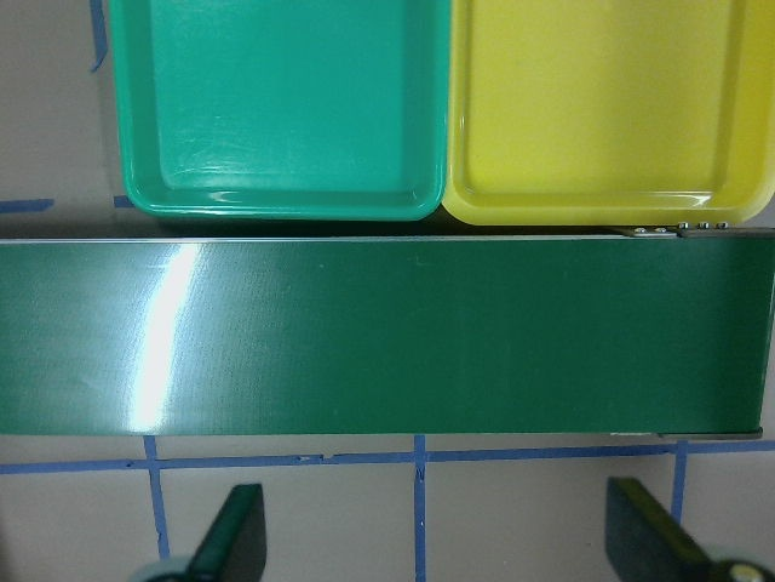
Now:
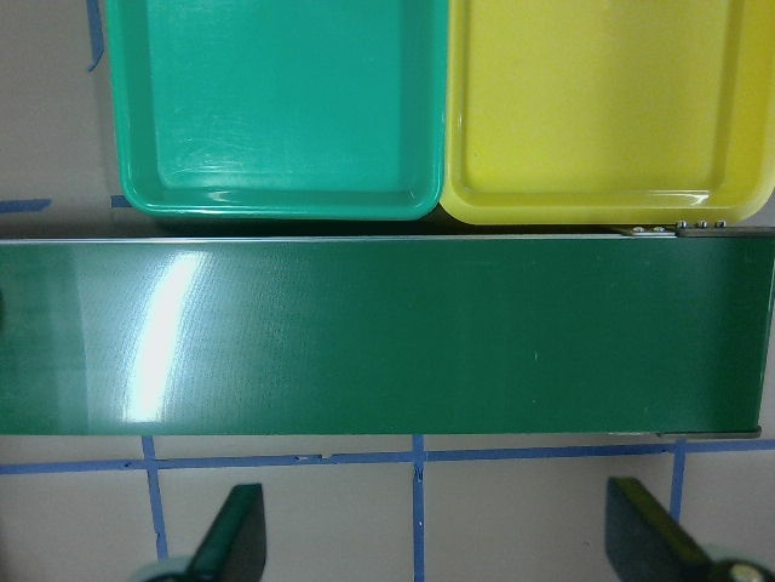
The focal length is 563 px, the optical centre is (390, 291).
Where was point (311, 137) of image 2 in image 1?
[314, 138]
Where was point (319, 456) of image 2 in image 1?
[320, 456]
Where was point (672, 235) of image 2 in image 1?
[674, 236]
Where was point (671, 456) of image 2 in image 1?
[672, 457]
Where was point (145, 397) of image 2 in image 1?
[146, 396]
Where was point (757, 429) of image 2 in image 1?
[758, 430]
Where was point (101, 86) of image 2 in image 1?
[104, 87]
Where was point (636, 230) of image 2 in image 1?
[638, 231]
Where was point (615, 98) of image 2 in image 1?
[617, 99]
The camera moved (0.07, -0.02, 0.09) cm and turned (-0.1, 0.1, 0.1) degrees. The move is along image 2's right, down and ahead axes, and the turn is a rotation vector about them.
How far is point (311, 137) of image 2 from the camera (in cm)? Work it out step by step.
Same point in image 1: (314, 138)
Lens distortion: small
Corrected for the turn = (314, 138) rotated by (0.1, -0.1, -0.1) degrees = (313, 137)
Disparity in x = 313 - 311 = 2 px, too small to triangulate
Depth ≈ 45.0 cm
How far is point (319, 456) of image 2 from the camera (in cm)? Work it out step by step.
Same point in image 1: (320, 456)
Lens distortion: small
Corrected for the turn = (320, 456) rotated by (0.1, -0.1, -0.1) degrees = (319, 455)
Disparity in y = 455 - 456 = -1 px, too small to triangulate
Depth ≈ 51.2 cm
